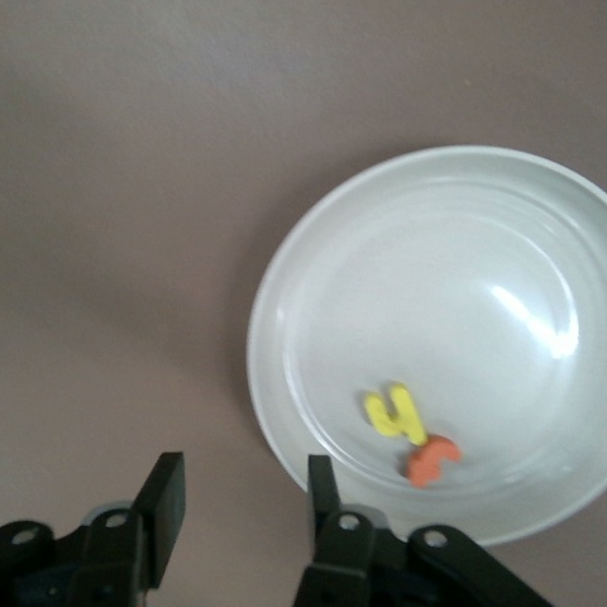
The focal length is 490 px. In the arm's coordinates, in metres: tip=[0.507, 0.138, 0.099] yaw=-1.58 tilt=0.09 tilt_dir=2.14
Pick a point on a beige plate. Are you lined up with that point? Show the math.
Beige plate: pixel (467, 291)
Where the gripper would land: (269, 395)
Gap right in the picture ≈ 0.101 m
Gap up in the picture ≈ 0.051 m
Picture right, in the arm's axes = (cos(yaw), sin(yaw)) = (cos(-1.58), sin(-1.58)) = (-0.009, -1.000)
Picture up, in the arm's axes = (-sin(yaw), cos(yaw)) = (1.000, -0.009)
Move = gap right × picture right + gap up × picture up = 0.101 × (-0.009, -1.000) + 0.051 × (1.000, -0.009) = (0.050, -0.101) m
New position = tip + move = (0.507, 0.138) + (0.050, -0.101) = (0.557, 0.037) m
Distance to move = √(0.050² + (-0.101)²) = 0.113 m
Lined up (within 0.02 m)? 0.113 ≥ 0.02, so no
